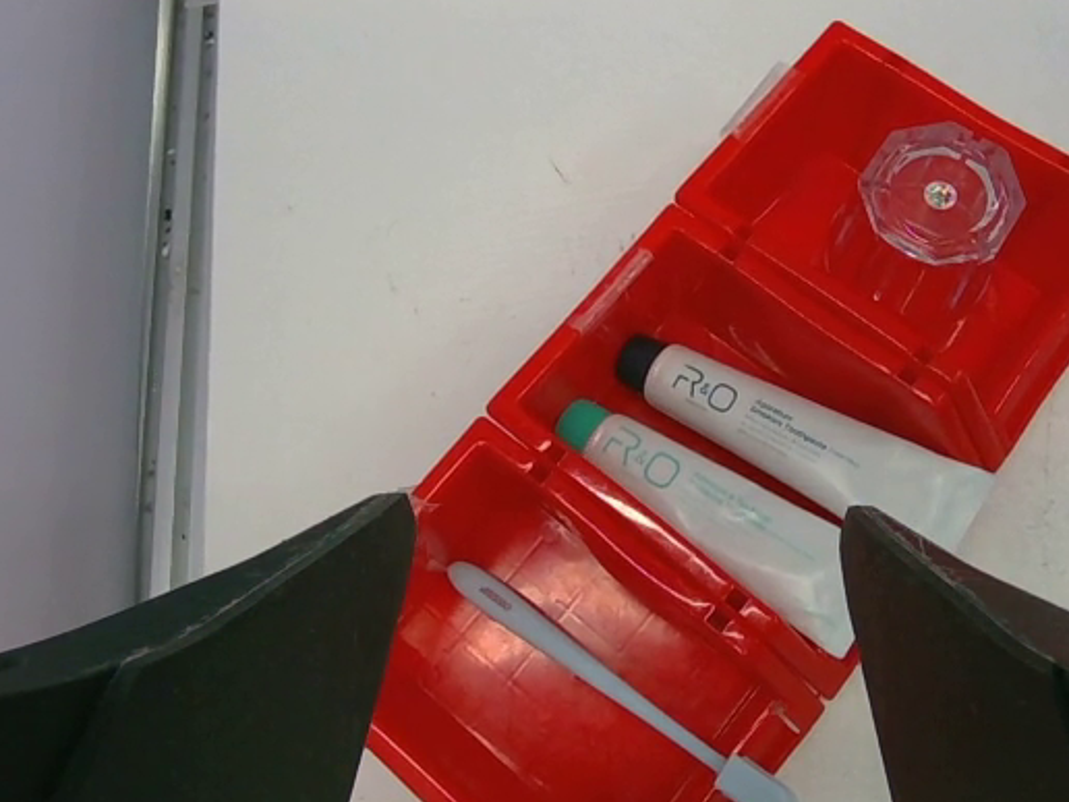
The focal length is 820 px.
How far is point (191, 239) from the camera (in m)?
0.466
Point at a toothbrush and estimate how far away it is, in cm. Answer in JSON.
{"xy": [740, 778], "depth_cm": 29.6}
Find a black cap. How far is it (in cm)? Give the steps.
Location: (643, 349)
Edges: (624, 385), (648, 339)
Size in pixels = sqrt((648 - 624)^2 + (385 - 339)^2) = 52 px
Physical size: about 2.4 cm
Distance from the camera = focal length * physical size / size in pixels = 820 * 2.4 / 52 = 37.8 cm
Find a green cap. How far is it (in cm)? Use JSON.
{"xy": [583, 417], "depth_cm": 36.7}
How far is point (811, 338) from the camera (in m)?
0.336
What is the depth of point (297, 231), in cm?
44.0
